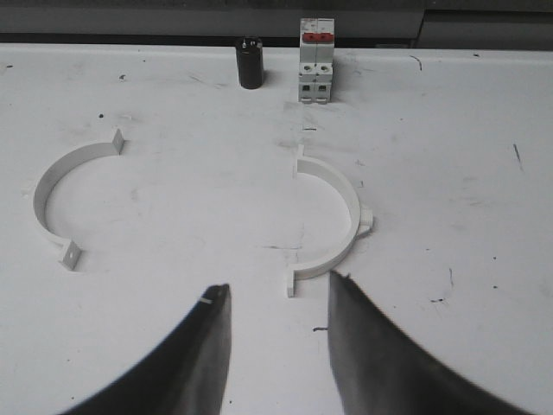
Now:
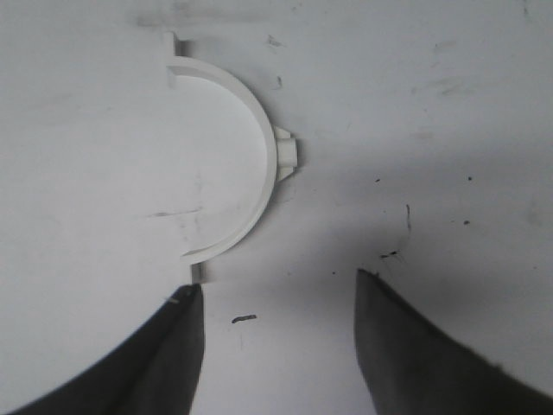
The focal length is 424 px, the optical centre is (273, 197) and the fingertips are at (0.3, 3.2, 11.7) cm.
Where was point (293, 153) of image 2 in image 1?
[371, 217]
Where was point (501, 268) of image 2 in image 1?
[525, 324]
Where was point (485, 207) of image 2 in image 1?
[508, 279]
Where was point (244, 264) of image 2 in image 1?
[326, 289]
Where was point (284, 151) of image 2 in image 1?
[366, 214]
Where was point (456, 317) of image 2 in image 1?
[490, 357]
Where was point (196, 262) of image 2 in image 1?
[291, 280]
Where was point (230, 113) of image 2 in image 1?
[328, 196]
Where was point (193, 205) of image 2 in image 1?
[295, 244]
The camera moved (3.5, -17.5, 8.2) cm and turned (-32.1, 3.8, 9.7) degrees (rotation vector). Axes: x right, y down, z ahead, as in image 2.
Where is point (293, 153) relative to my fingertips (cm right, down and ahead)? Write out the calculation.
Same point in image 1: (371, 217)
Lens distortion: small
With the camera's turn undone = (371, 217) rotated by (32.1, -3.8, -9.7) degrees = (334, -57)
Parallax in y = -57 − 153 = -210 px
Pixels from centre = -57 − 197 = -254 px
Depth = (focal length × move down − pixels from centre × move ahead) / parallax = (424 × (-17.5) − (-254) × 8.2) / (-210) = (-7420 − (-2082.8)) / (-210) = -5337.2 / (-210) = 25.4 cm
Right of the camera = (x − centre x) × depth / focal length = (293 − 273) × 25.4 / 424 = 1.2 cm
Down from the camera = (y − centre y) × depth / focal length = (153 − 197) × 25.4 / 424 = -2.6 cm
From the fingertips = (right, down, depth) − fingertips = (1.2, -2.6, 25.4) − (0.3, 3.2, 11.7) = (0.9, -5.8, 13.7) cm
Is that point where the fingertips would close? no
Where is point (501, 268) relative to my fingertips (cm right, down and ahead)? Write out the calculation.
Same point in image 1: (525, 324)
Lens distortion: small
With the camera's turn undone = (525, 324) rotated by (32.1, -3.8, -9.7) degrees = (490, 39)
Parallax in y = 39 − 268 = -229 px
Pixels from centre = 39 − 197 = -158 px
Depth = (focal length × move down − pixels from centre × move ahead) / parallax = (424 × (-17.5) − (-158) × 8.2) / (-229) = (-7420 − (-1295.6)) / (-229) = -6124.4 / (-229) = 26.7 cm
Right of the camera ≈ 14.2 cm
Down from the camera ≈ 4.4 cm
From the fingertips = (right, down, depth) − fingertips = (14.2, 4.4, 26.7) − (0.3, 3.2, 11.7) = (13.9, 1.2, 15.0) cm
Is that point where the fingertips would close? no
